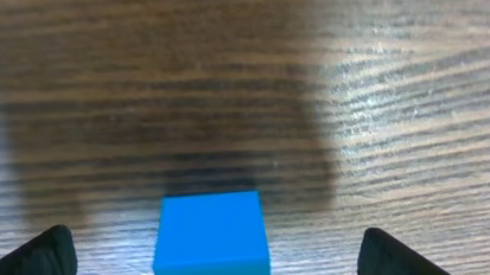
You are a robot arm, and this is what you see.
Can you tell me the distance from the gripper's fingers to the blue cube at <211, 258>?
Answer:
That's about 1.5 cm.
